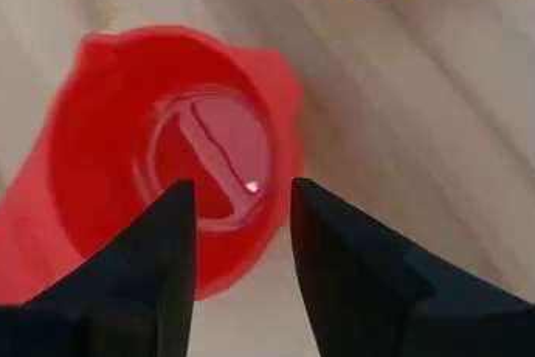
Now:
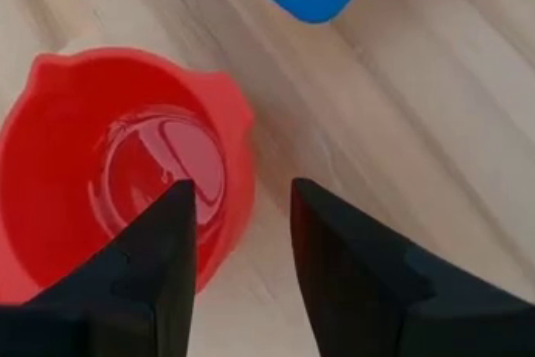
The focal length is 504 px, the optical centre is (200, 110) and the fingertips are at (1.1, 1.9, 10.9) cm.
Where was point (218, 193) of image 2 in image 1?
[264, 174]
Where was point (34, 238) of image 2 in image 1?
[83, 217]
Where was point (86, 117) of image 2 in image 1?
[132, 95]
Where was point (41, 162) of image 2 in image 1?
[88, 141]
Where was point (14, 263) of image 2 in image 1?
[64, 240]
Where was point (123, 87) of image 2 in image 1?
[169, 65]
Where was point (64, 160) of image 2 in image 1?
[110, 140]
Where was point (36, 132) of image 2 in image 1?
[83, 112]
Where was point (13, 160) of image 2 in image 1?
[60, 140]
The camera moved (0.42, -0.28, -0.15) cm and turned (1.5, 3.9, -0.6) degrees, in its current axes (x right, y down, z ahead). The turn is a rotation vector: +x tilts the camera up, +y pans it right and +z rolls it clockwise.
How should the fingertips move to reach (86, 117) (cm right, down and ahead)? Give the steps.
Same point in image 1: (132, 95)
Lens distortion: small, but the point shifts too little to triangulate reliably
Depth by eye ≈ 16.4 cm
Right of the camera = (x − centre x) × depth ÷ focal length = (86 − 200) × 16.4 ÷ 504 = -3.7 cm
Down from the camera = (y − centre y) × depth ÷ focal length = (117 − 110) × 16.4 ÷ 504 = 0.2 cm
Offset = (right, down, depth) − fingertips = (-3.7, 0.2, 16.4) − (1.1, 1.9, 10.9) = (-4.8, -1.7, 5.5) cm
If I closed now, would that point be between the fingertips? no
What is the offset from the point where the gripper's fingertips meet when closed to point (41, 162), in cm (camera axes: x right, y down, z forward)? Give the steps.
Same point in image 1: (88, 141)
Lens distortion: small, but the point shifts too little to triangulate reliably
Depth by eye ≈ 15.9 cm
Right of the camera = (x − centre x) × depth ÷ focal length = (41 − 200) × 15.9 ÷ 504 = -5.0 cm
Down from the camera = (y − centre y) × depth ÷ focal length = (162 − 110) × 15.9 ÷ 504 = 1.6 cm
Offset = (right, down, depth) − fingertips = (-5.0, 1.6, 15.9) − (1.1, 1.9, 10.9) = (-6.1, -0.3, 5.0) cm
If I closed now, would that point be between the fingertips? no
